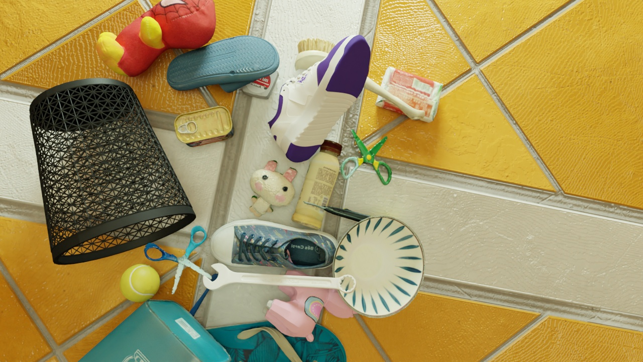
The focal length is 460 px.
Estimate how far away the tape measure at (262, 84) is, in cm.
86.9
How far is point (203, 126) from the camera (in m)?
0.809
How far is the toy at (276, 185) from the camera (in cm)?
84.7
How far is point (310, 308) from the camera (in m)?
0.783
